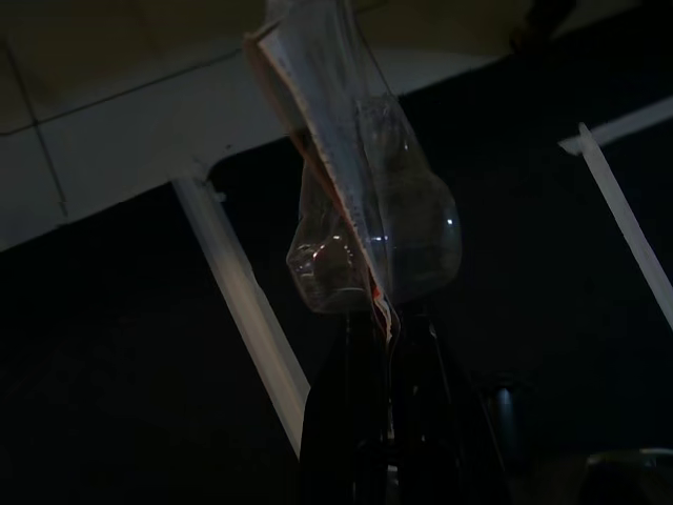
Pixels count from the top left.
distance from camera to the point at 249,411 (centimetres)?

It's roughly 60.4 centimetres from the lens.

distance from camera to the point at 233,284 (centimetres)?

It's roughly 63.8 centimetres from the lens.

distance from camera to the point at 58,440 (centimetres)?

It's roughly 57.8 centimetres from the lens.

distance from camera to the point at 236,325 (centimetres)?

It's roughly 62.6 centimetres from the lens.

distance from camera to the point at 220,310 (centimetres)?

It's roughly 62.8 centimetres from the lens.

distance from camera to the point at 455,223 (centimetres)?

It's roughly 11.3 centimetres from the lens.

